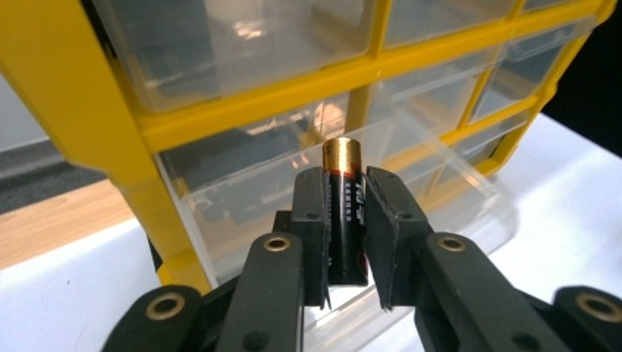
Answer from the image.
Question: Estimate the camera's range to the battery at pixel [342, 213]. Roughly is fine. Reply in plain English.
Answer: Along the camera's viewing axis, the battery at pixel [342, 213] is 9 cm out.

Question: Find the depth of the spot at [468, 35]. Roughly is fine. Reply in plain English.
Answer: Along the camera's viewing axis, the spot at [468, 35] is 20 cm out.

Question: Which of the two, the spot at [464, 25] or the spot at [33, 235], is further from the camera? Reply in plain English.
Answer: When the spot at [464, 25] and the spot at [33, 235] are compared by camera distance, the farther is the spot at [33, 235].

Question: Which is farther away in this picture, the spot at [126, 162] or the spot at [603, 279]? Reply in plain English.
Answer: Comparing the spot at [603, 279] and the spot at [126, 162], the more distant object is the spot at [603, 279].

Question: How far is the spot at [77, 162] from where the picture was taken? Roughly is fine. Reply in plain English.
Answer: The distance between the lens and the spot at [77, 162] is 11 cm.

